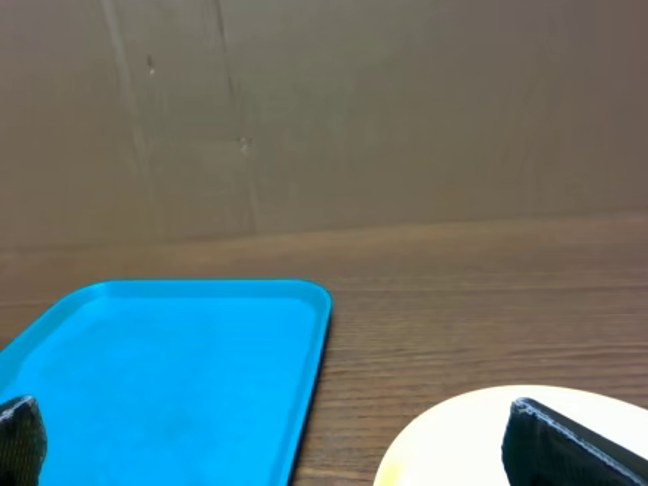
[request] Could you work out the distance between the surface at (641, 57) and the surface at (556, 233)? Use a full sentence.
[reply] The real-world distance between the surface at (641, 57) and the surface at (556, 233) is approximately 20 centimetres.
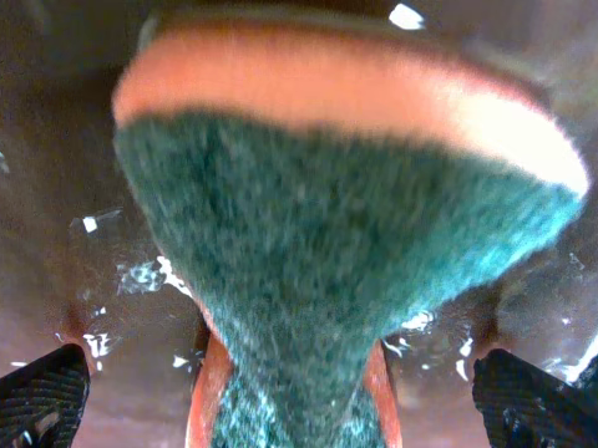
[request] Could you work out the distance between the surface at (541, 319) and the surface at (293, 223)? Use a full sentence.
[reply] The real-world distance between the surface at (541, 319) and the surface at (293, 223) is approximately 7 centimetres.
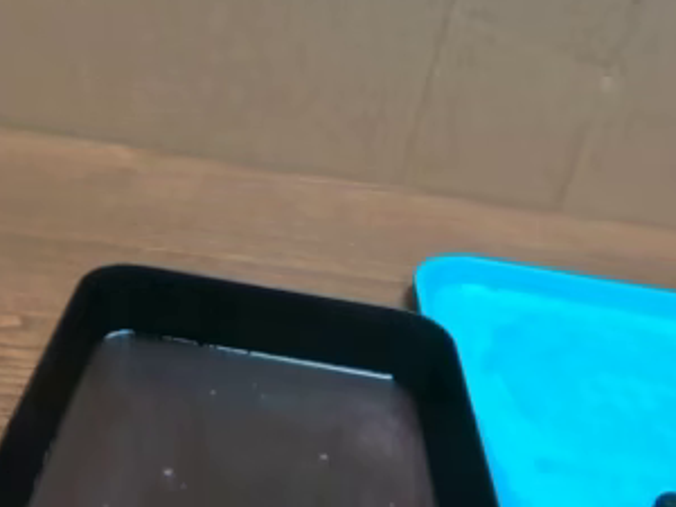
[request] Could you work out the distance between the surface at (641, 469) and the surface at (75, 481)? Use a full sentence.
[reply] The real-world distance between the surface at (641, 469) and the surface at (75, 481) is approximately 27 centimetres.
